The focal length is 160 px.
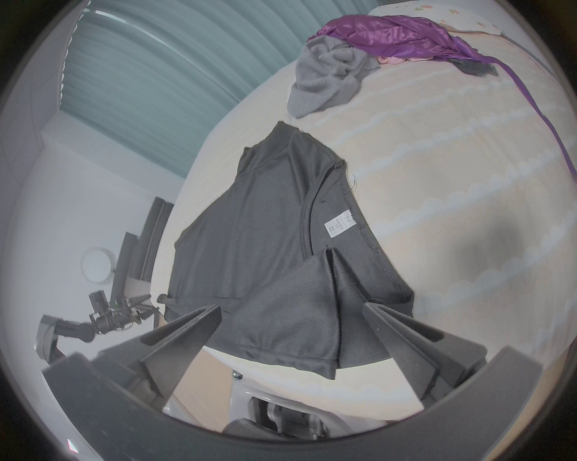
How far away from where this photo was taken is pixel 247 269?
232mm

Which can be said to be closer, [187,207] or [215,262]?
[215,262]

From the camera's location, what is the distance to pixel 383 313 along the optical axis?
0.068m

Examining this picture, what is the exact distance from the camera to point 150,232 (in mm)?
1729

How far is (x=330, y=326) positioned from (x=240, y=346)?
0.142 m

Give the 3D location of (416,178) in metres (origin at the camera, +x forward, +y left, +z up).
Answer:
(0.128, -0.132, 0.053)

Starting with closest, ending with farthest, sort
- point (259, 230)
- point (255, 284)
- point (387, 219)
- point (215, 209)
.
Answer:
point (387, 219) → point (255, 284) → point (259, 230) → point (215, 209)

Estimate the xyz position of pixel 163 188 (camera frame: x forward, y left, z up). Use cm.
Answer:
(204.0, 200.0, 66.8)

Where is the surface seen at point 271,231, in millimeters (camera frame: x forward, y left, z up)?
(226, 25, -1)

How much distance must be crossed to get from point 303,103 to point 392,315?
36.7cm

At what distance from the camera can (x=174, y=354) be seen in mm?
48

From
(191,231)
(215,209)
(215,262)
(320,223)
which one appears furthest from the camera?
(191,231)

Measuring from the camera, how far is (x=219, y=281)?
266 mm

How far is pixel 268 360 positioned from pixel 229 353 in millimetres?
87

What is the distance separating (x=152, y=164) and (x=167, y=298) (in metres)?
2.632

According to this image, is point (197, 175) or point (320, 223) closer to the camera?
point (320, 223)

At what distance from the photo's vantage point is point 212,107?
124.3 cm

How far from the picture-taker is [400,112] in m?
0.157

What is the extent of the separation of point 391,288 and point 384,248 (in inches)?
1.48

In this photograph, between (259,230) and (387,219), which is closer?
(387,219)

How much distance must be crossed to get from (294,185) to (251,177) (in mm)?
131

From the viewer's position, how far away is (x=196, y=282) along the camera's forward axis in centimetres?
32.3

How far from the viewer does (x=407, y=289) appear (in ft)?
0.348
